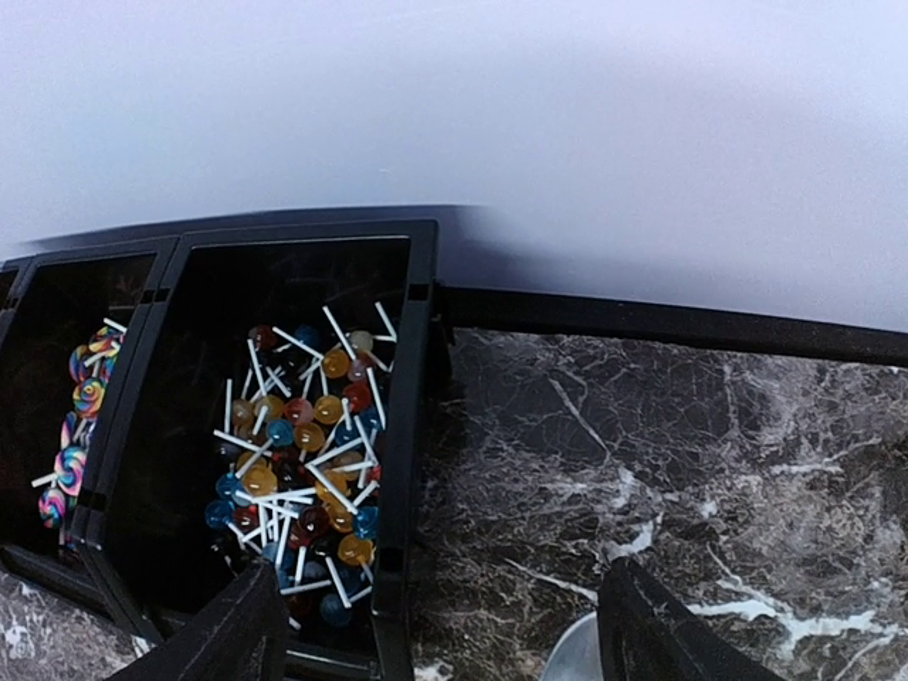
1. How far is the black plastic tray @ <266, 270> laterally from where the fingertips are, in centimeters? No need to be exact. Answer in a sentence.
In the left-right direction, the black plastic tray @ <266, 270> is displaced from the claw by 8cm left.
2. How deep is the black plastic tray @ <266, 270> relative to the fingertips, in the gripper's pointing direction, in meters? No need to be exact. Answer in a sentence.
Only counting the approach direction, the black plastic tray @ <266, 270> is forward of the fingertip plane by 0.13m.
